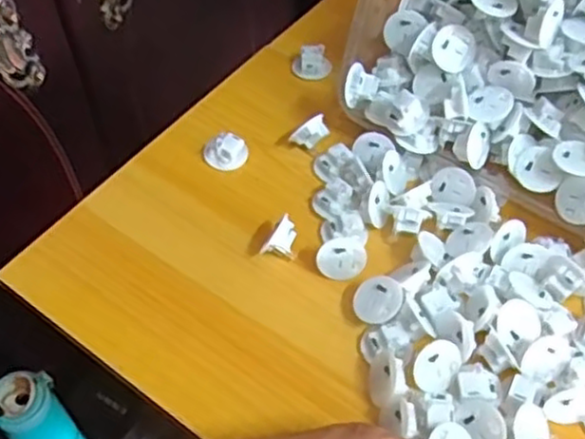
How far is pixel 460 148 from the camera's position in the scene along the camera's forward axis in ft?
1.61

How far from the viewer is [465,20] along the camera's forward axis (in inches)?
19.78

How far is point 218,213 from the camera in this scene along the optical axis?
51.6 centimetres

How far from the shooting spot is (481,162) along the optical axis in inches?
19.53

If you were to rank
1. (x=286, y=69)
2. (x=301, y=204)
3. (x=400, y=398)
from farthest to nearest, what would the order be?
(x=286, y=69) > (x=301, y=204) > (x=400, y=398)

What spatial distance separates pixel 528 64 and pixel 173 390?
319mm

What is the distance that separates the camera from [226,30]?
0.77 meters

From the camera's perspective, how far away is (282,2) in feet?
2.73

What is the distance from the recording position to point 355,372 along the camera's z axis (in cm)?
44.3

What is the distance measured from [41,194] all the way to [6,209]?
0.116ft

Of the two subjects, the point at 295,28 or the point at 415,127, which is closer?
the point at 415,127

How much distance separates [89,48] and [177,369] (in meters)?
0.34

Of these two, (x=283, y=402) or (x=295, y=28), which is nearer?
(x=283, y=402)

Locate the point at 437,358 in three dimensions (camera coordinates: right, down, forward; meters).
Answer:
(0.087, 0.084, 0.424)

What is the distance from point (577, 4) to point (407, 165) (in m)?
0.16

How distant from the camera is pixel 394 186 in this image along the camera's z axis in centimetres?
51.0

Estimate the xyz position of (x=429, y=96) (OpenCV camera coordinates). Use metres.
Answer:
(0.097, -0.087, 0.499)

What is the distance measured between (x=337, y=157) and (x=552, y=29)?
170 mm

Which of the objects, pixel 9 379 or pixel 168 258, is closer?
pixel 168 258

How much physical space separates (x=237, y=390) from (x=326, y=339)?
6.5 cm

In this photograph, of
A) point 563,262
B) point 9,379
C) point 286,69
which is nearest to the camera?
point 563,262

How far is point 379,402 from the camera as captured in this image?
426 millimetres

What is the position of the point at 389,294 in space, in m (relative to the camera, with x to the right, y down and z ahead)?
(0.062, 0.048, 0.449)
